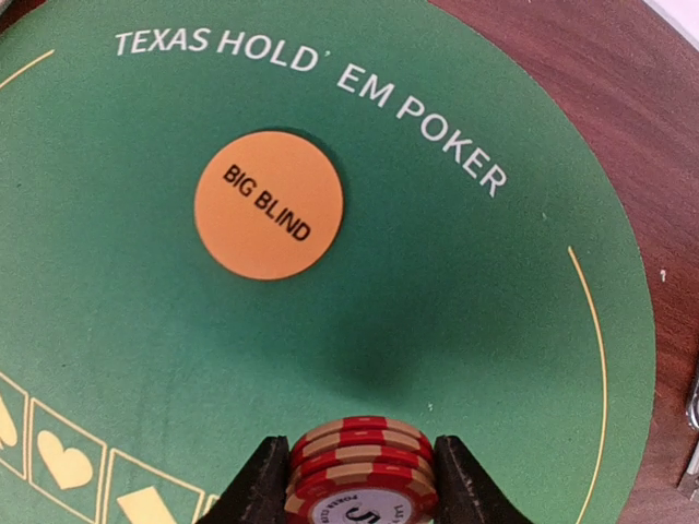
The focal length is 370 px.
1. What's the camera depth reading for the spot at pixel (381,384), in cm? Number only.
12.6
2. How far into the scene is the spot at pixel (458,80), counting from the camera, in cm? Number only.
12.5
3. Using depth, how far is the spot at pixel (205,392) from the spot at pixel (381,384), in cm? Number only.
6.3
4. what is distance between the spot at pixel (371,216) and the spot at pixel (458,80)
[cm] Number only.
6.3
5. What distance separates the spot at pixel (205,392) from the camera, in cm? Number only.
12.0
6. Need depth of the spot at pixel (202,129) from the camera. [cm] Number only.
11.7
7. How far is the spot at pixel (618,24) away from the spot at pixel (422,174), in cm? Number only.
15.5
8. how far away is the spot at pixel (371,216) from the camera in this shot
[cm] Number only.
12.4
